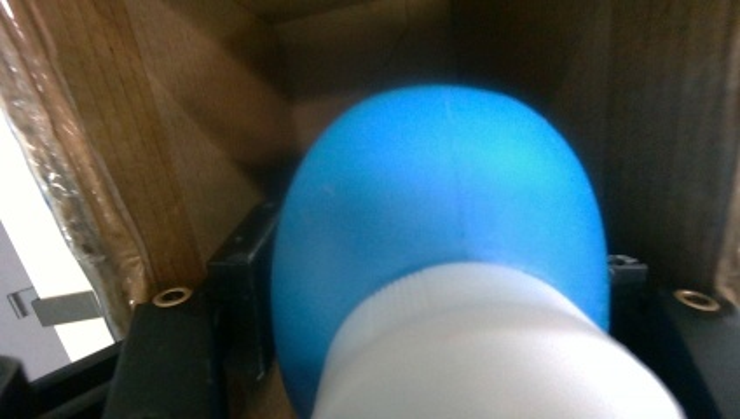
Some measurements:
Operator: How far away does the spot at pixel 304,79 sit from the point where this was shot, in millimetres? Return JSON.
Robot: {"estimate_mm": 203}
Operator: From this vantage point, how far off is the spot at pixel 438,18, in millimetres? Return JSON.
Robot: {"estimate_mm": 195}
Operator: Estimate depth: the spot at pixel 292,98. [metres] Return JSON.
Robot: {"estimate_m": 0.203}
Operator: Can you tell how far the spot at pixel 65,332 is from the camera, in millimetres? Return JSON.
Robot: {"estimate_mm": 274}
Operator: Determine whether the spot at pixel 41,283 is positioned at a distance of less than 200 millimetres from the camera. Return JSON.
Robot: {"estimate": false}
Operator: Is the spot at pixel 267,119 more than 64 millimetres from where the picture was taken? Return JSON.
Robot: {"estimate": true}
